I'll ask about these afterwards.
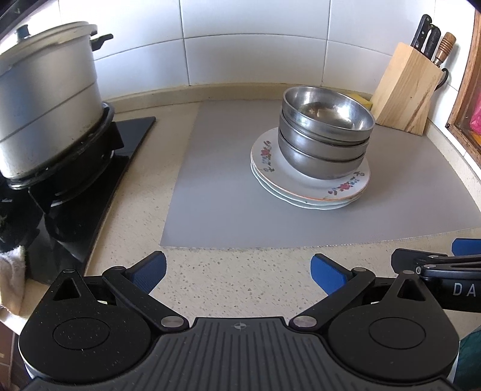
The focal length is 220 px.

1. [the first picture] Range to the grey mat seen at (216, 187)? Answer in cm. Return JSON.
{"value_cm": 30.8}
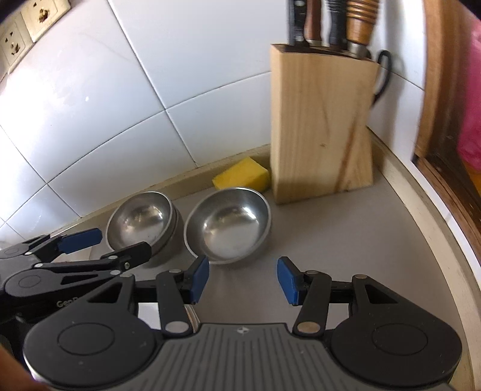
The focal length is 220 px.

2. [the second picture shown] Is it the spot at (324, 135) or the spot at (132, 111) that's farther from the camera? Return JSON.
{"value": "spot at (132, 111)"}
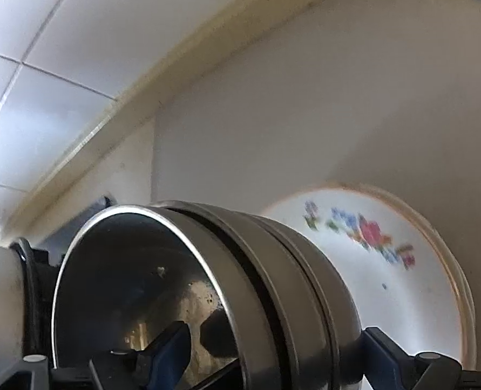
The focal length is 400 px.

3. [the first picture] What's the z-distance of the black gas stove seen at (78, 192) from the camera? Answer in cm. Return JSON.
{"value_cm": 30.0}
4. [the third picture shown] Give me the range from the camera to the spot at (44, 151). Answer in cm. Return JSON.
{"value_cm": 52.2}
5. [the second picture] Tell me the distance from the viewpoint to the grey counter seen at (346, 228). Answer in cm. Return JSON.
{"value_cm": 27.9}
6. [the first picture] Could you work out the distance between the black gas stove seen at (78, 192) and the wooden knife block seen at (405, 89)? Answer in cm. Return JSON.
{"value_cm": 67.6}
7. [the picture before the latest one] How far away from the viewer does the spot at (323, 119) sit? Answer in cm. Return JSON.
{"value_cm": 22.5}
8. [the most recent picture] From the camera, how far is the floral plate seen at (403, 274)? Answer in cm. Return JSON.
{"value_cm": 18.7}
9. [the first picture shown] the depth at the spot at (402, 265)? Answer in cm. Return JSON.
{"value_cm": 12.0}
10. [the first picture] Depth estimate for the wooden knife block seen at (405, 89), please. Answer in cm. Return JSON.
{"value_cm": 34.4}
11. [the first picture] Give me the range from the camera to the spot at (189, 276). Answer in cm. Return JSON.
{"value_cm": 22.3}
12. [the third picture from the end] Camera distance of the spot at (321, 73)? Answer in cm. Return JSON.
{"value_cm": 44.7}
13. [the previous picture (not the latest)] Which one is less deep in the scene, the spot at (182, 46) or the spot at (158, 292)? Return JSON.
{"value": "spot at (158, 292)"}
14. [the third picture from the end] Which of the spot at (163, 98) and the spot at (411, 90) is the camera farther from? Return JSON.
{"value": "spot at (163, 98)"}
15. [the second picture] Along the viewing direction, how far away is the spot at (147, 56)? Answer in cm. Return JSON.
{"value_cm": 23.3}
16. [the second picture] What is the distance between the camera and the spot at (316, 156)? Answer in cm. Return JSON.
{"value_cm": 26.7}
